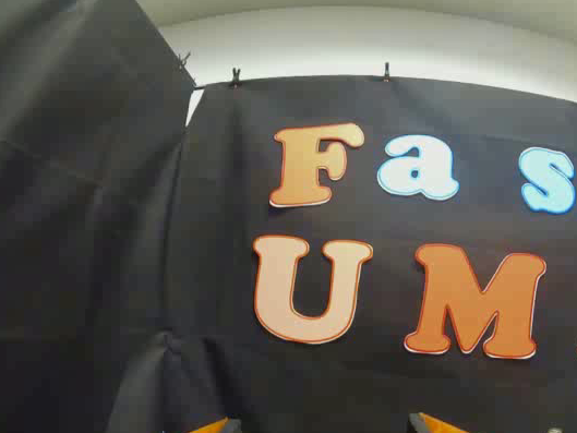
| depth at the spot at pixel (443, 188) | 0.847 m |
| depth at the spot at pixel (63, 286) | 0.558 m |
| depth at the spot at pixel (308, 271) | 0.857 m |
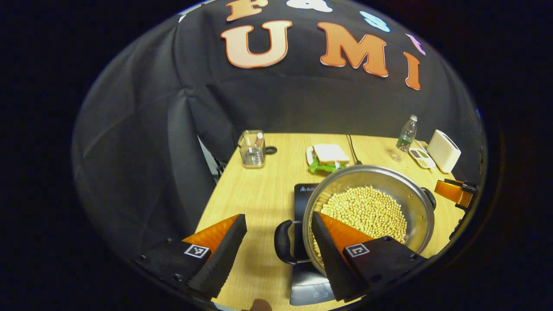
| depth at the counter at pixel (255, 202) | 0.348 m |
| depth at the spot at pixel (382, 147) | 0.546 m |
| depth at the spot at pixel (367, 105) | 0.535 m |
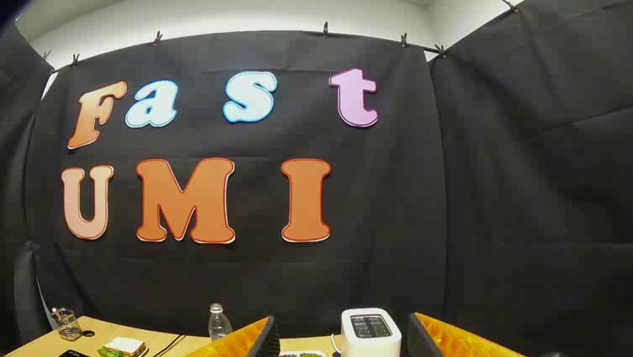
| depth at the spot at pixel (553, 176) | 0.505 m |
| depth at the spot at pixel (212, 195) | 0.813 m |
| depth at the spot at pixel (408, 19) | 1.576 m |
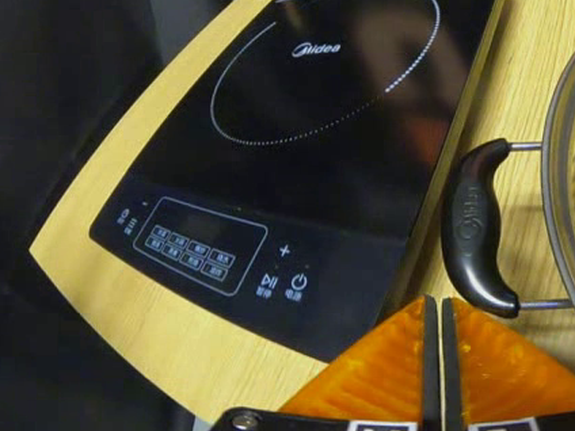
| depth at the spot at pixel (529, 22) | 0.277 m |
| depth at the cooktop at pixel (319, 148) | 0.244 m |
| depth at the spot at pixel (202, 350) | 0.279 m |
